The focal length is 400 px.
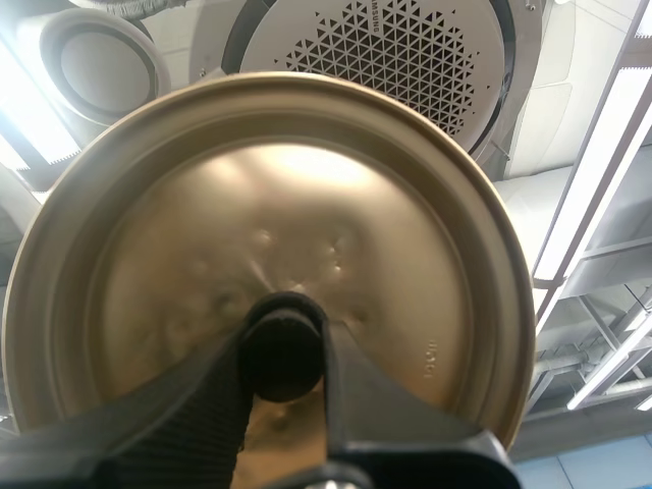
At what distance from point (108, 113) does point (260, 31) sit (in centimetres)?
56.4

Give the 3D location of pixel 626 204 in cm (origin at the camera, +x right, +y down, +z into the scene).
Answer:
(156.2, -20.8, 209.1)

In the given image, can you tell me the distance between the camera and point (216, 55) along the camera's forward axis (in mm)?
1066

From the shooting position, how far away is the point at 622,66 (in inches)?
53.70

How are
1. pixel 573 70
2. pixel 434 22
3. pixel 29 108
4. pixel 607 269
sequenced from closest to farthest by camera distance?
pixel 434 22 < pixel 29 108 < pixel 573 70 < pixel 607 269

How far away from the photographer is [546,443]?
214.71 inches

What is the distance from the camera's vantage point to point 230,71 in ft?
3.596

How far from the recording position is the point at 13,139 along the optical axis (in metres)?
1.186

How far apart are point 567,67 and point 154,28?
1.276m

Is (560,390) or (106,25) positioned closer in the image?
(106,25)

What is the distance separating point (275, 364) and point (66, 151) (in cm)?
144.9

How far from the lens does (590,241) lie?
2.219 m

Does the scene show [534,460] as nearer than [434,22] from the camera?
No

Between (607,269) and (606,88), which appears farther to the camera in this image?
(607,269)

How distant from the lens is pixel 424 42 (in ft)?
3.511

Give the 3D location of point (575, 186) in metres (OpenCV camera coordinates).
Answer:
(1.100, -0.256, 1.787)

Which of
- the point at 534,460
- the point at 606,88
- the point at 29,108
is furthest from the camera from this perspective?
the point at 534,460

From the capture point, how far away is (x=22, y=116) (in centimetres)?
115.9

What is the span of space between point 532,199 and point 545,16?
1.339m

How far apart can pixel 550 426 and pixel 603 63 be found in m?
5.558

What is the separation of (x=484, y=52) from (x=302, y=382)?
4.137ft

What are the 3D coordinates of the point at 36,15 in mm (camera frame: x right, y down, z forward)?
(-804, -616, 1065)

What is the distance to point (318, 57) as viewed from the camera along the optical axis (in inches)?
41.88
